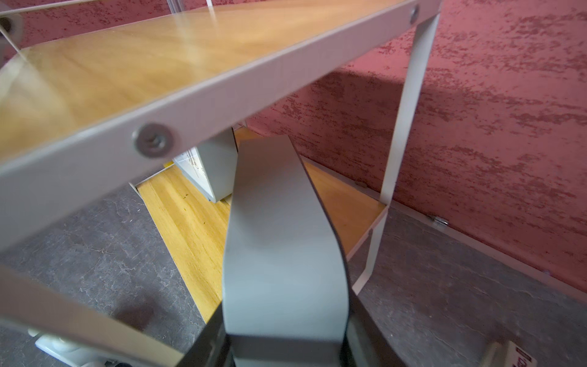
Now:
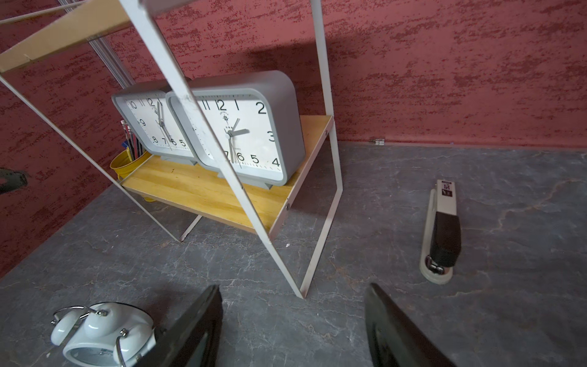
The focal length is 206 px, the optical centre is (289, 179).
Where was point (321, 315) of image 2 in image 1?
out of view
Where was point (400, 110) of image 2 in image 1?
[485, 202]
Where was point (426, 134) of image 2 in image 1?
[511, 244]
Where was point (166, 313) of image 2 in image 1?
[144, 328]
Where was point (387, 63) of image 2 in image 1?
[491, 143]
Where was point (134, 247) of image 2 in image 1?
[147, 231]
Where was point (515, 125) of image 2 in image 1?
out of view
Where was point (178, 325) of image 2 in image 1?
on the gripper
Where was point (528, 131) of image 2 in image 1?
out of view
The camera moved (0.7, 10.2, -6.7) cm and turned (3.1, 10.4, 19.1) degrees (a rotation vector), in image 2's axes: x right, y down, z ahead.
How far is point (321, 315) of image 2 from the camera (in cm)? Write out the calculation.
Match in image 1: out of view, so can't triangulate
Depth ≈ 28.2 cm
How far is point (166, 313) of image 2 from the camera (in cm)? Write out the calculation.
Match in image 1: (144, 328)
Lens distortion: small, but non-square pixels can throw off triangulation
Depth ≈ 33.7 cm
